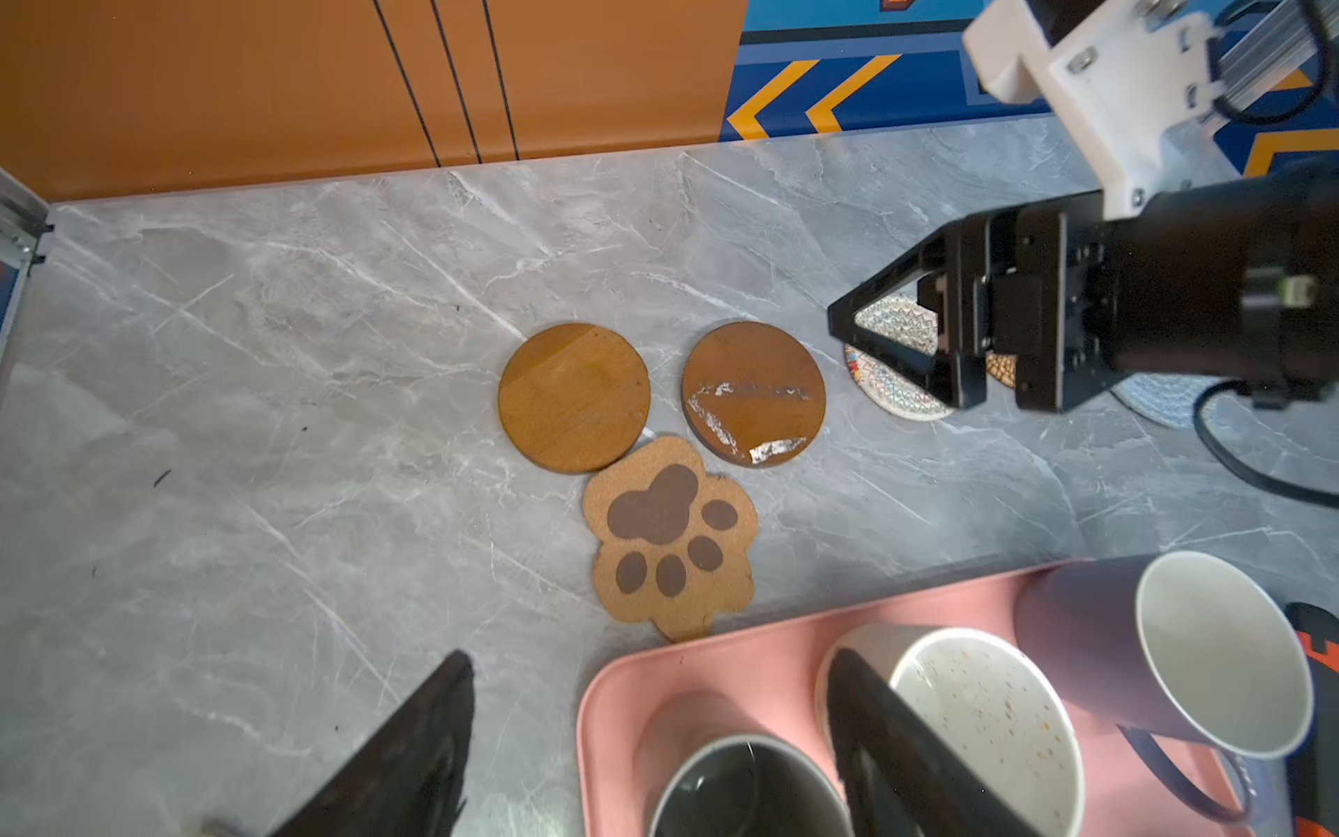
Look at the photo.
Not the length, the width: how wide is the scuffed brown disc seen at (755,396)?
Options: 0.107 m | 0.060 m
0.107 m
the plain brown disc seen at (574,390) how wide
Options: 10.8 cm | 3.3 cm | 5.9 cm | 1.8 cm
10.8 cm
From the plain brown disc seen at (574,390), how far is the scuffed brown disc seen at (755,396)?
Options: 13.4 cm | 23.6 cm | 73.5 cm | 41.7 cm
13.4 cm
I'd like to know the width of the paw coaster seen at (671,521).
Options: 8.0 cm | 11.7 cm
11.7 cm
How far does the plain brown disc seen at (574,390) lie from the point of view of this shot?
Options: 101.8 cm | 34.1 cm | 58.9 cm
34.1 cm
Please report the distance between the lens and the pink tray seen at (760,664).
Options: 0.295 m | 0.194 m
0.295 m
